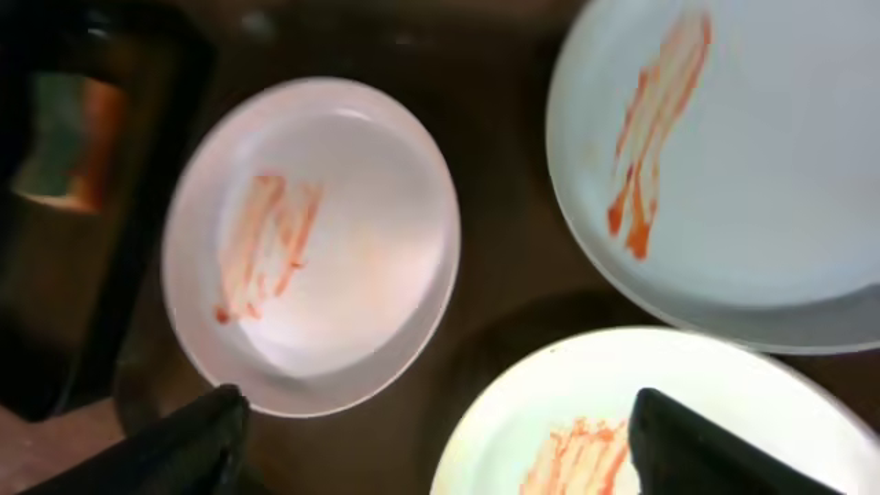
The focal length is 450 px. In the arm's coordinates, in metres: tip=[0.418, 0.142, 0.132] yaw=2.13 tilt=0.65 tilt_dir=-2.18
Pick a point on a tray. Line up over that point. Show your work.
Tray: pixel (509, 316)
Going straight down, the gripper lands at: (514, 357)
Error right in the picture ≈ -0.002 m
Error up in the picture ≈ 0.020 m
Picture right, in the arm's axes = (cos(yaw), sin(yaw)) = (cos(2.13), sin(2.13)) = (-0.531, 0.848)
Picture up, in the arm's axes = (-sin(yaw), cos(yaw)) = (-0.848, -0.531)
Move = error right * picture right + error up * picture up = -0.002 * (-0.531, 0.848) + 0.020 * (-0.848, -0.531) = (-0.016, -0.012) m
Goal = tip + move = (0.418, 0.142) + (-0.016, -0.012) = (0.402, 0.130) m
Distance to move = sqrt((-0.016)^2 + (-0.012)^2) = 0.02000 m
Lined up before moving (within 0.02 m)? 0.02000 >= 0.02, so no
